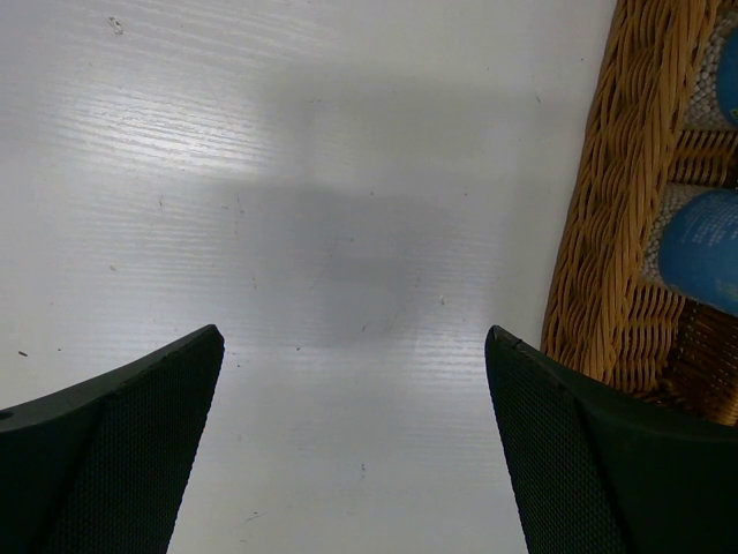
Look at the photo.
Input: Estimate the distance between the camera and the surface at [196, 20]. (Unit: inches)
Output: Along the camera's viewing axis, the surface at [196, 20] is 8.2 inches out.
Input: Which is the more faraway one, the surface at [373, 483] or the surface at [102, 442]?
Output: Out of the surface at [373, 483] and the surface at [102, 442], the one further from the camera is the surface at [373, 483].
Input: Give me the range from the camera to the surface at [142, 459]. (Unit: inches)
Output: The surface at [142, 459] lies at roughly 3.9 inches from the camera.
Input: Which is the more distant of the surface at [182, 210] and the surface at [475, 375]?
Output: When the surface at [182, 210] and the surface at [475, 375] are compared by camera distance, the farther is the surface at [475, 375].
